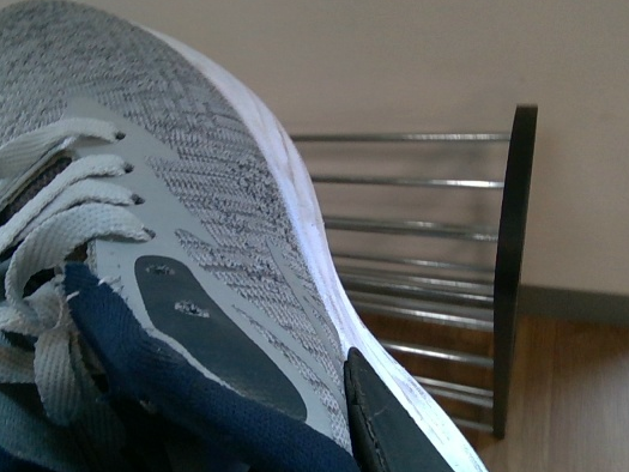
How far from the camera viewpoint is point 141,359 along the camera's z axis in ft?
0.20

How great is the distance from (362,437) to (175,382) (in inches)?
1.16

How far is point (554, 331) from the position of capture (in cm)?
80.9

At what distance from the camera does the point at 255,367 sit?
7.1cm

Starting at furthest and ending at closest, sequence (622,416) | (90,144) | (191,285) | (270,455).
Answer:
(622,416), (90,144), (191,285), (270,455)

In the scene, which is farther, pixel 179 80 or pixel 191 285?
pixel 179 80

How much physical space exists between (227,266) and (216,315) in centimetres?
1.9

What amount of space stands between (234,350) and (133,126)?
3.41 inches

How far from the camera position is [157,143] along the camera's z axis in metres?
0.13

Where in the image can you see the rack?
(429, 265)

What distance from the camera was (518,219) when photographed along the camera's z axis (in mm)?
369

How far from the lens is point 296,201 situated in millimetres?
137

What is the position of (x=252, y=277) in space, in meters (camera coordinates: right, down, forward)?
(-0.013, 0.008, 0.096)

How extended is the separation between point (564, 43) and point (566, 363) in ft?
1.83

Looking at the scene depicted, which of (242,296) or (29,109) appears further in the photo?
(29,109)

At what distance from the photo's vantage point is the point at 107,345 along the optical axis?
0.214 ft

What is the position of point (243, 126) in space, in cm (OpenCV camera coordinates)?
(-2.0, -3.1, 13.8)

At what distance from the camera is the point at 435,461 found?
0.07m
